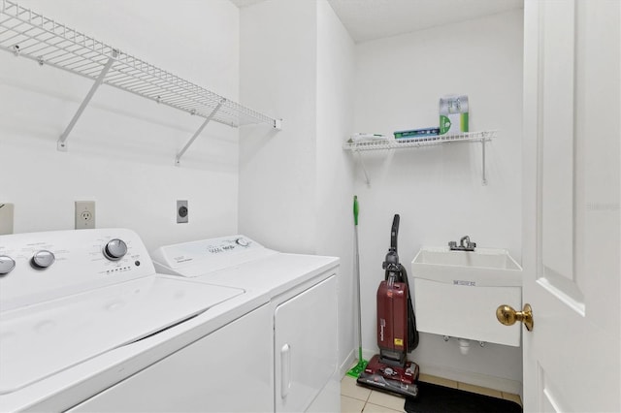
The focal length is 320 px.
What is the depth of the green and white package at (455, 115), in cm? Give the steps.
Edges: (453, 95), (453, 134)
Physical size ~ 27.7 cm
Size in the image = 134 - 95 = 39 px
Depth = focal length * physical size / size in the image = 320 * 27.7 / 39 = 227.3 cm
